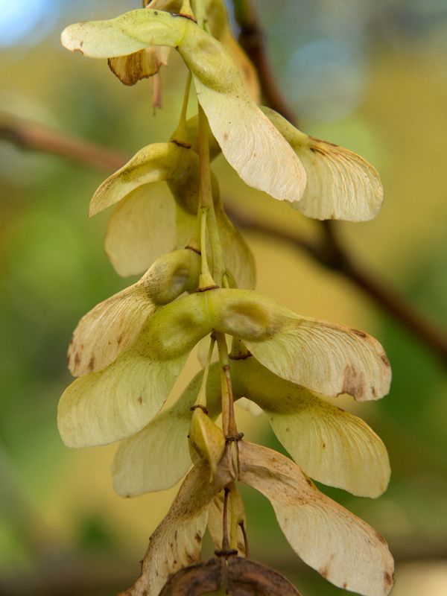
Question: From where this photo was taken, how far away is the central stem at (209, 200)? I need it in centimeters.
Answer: The distance from the camera to the central stem at (209, 200) is 23.0 centimeters.

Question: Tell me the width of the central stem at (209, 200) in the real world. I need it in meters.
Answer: The true width of the central stem at (209, 200) is 0.002 meters.

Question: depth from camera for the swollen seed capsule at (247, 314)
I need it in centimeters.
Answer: Along the camera's viewing axis, the swollen seed capsule at (247, 314) is 22.0 centimeters out.

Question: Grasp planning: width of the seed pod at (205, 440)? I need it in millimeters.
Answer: The seed pod at (205, 440) is approximately 5 millimeters in width.

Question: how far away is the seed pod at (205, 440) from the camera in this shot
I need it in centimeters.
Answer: Along the camera's viewing axis, the seed pod at (205, 440) is 21.1 centimeters out.

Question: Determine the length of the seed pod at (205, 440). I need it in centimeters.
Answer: The overall length of the seed pod at (205, 440) works out to 1.1 centimeters.

